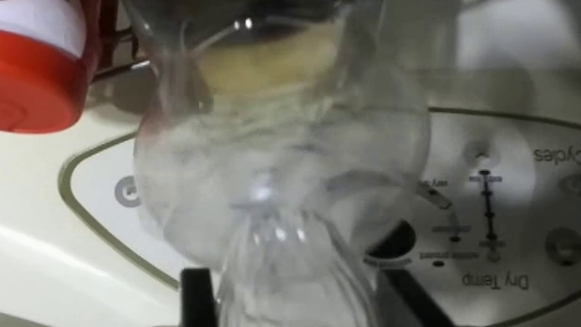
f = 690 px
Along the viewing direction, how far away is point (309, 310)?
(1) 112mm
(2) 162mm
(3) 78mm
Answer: 2
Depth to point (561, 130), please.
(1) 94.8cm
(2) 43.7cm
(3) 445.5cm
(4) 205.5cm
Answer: 2
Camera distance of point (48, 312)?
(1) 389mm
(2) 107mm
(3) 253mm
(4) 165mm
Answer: 1
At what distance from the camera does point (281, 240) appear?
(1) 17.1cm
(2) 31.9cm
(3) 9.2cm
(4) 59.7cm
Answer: 1
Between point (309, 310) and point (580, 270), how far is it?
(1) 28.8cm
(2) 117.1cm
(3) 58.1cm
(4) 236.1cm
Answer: 1
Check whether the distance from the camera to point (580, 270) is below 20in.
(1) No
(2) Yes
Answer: 2
